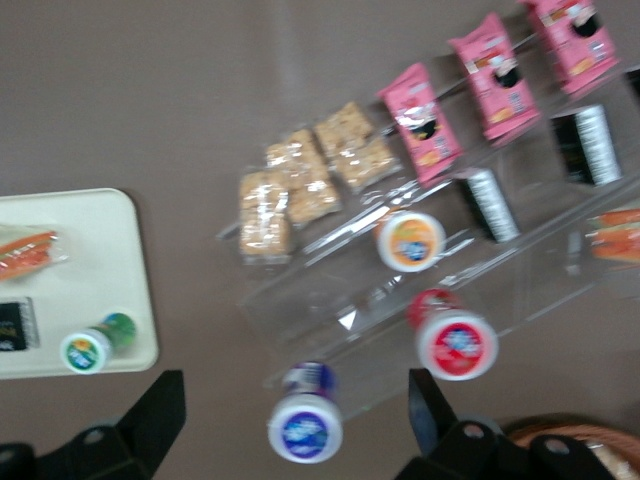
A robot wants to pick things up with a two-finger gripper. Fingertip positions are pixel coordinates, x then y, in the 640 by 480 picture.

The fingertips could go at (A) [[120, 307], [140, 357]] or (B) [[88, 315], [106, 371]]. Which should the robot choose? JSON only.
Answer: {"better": "B", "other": "misses"}

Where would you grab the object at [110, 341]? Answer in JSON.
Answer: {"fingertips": [[79, 320], [115, 366]]}

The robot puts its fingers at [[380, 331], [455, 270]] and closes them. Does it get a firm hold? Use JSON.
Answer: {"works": false, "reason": "slips"}

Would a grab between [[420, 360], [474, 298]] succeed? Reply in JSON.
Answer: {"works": true}

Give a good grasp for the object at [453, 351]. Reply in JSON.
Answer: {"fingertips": [[409, 358], [489, 307]]}

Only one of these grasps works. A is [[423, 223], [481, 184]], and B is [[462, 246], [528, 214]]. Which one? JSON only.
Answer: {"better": "B", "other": "finger_hits_object"}

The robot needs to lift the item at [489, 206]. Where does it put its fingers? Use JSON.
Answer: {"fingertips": [[461, 217], [505, 195]]}

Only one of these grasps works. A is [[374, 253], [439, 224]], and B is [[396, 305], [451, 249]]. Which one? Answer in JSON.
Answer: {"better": "A", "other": "slips"}

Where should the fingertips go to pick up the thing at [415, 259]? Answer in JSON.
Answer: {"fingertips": [[378, 266], [434, 209]]}

